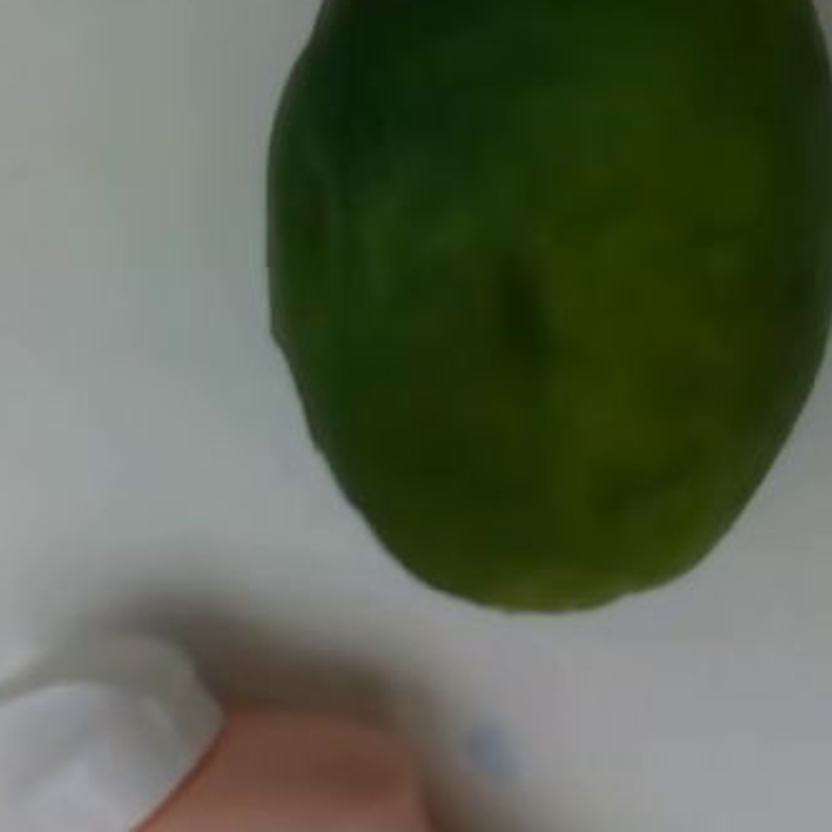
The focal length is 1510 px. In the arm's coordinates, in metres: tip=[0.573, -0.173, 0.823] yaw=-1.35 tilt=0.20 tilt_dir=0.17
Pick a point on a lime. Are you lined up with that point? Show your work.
Lime: at (563, 213)
Where the gripper would land: (448, 440)
Gap right in the picture ≈ 0.012 m
Gap up in the picture ≈ 0.026 m
Picture right, in the arm's axes = (cos(yaw), sin(yaw)) = (cos(-1.35), sin(-1.35)) = (0.219, -0.976)
Picture up, in the arm's axes = (-sin(yaw), cos(yaw)) = (0.976, 0.219)
Move = gap right · picture right + gap up · picture up = 0.012 · (0.219, -0.976) + 0.026 · (0.976, 0.219) = (0.028, -0.006) m
Target = tip + move = (0.573, -0.173) + (0.028, -0.006) = (0.601, -0.179) m
Distance to move = √(0.028² + (-0.006)²) = 0.029 m
Lined up (within 0.02 m)? 0.029 ≥ 0.02, so no
